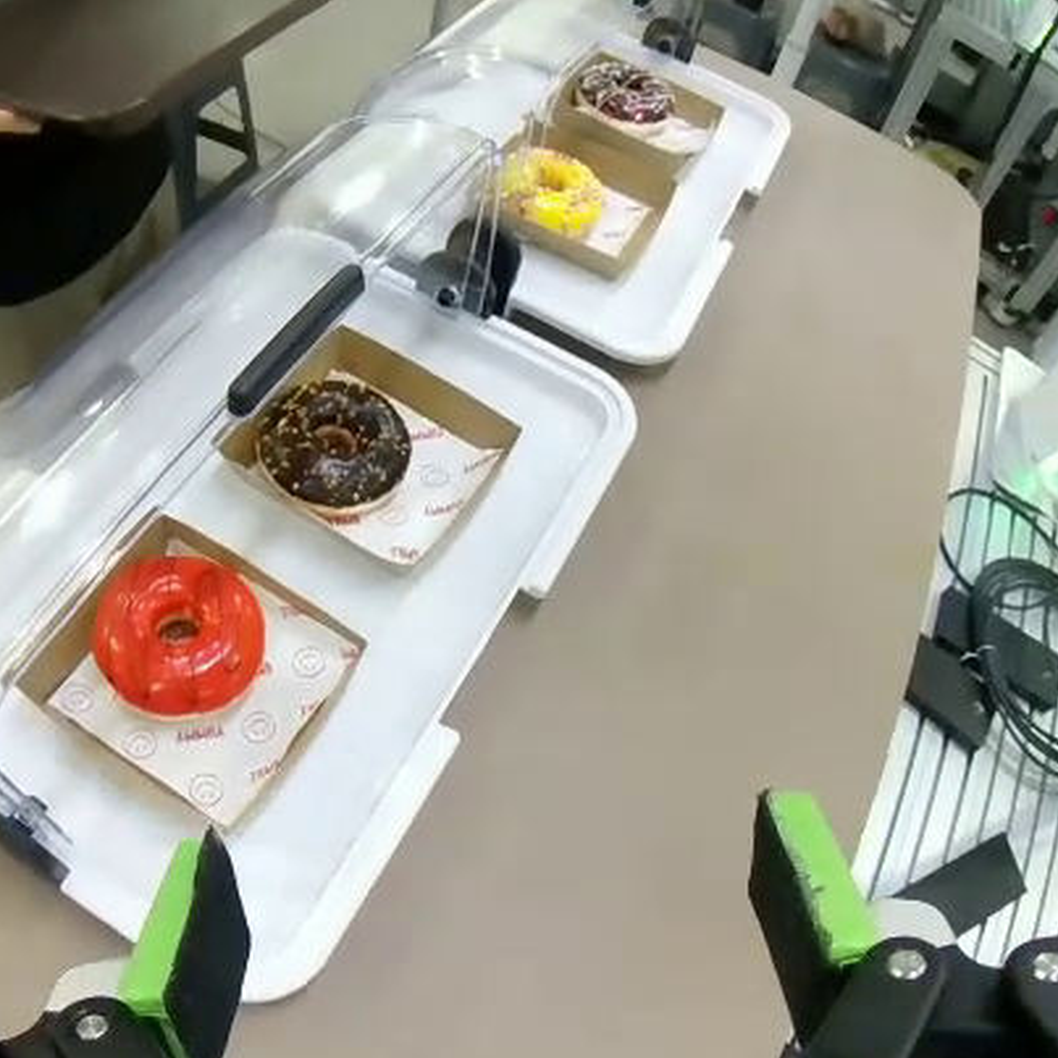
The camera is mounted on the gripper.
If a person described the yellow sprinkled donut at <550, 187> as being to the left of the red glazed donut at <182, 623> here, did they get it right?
No

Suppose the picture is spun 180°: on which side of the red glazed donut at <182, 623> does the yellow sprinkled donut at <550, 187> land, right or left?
Left

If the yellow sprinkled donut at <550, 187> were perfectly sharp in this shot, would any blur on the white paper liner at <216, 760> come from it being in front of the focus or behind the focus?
In front of the focus

